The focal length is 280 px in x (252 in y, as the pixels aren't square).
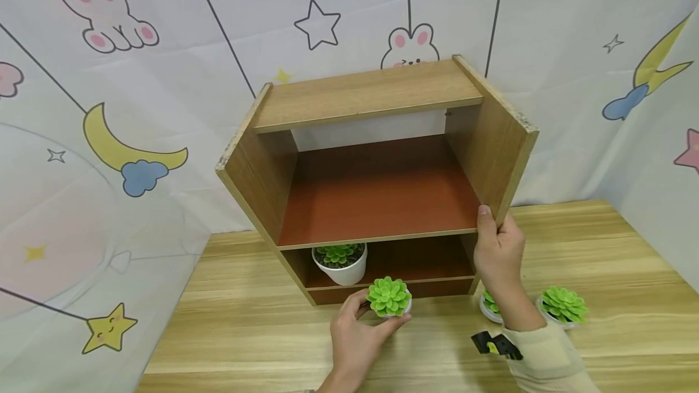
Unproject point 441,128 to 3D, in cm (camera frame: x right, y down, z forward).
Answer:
(17.8, -14.7, 53.6)

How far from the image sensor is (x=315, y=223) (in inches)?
16.59

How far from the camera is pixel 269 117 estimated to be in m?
0.382

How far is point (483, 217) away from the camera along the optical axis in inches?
14.26

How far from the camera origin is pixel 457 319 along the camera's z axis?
1.663 feet

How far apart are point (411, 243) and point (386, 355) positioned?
242 millimetres

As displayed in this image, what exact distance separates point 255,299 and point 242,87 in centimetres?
47.1

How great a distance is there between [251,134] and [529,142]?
0.319 m

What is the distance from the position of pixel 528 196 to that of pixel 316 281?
0.545m

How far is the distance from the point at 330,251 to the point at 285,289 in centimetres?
24.5

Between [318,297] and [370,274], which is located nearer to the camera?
[318,297]

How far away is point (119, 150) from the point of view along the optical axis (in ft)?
1.737

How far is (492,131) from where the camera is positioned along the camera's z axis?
330mm

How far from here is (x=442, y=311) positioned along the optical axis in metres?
0.521

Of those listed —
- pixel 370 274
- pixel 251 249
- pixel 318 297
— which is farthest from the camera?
pixel 251 249

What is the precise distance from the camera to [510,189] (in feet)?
1.026

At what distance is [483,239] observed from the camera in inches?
14.13

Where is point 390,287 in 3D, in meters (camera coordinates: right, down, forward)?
(0.060, 0.149, 0.408)

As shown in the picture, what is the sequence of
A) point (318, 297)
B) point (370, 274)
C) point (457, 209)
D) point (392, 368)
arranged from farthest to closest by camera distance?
point (370, 274) > point (318, 297) > point (392, 368) > point (457, 209)

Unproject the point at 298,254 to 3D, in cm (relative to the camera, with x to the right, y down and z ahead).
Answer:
(-8.9, 11.3, 49.0)

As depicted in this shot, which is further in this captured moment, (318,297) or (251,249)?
(251,249)

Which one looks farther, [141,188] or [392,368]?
[141,188]

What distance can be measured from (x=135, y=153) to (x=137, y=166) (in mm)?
27
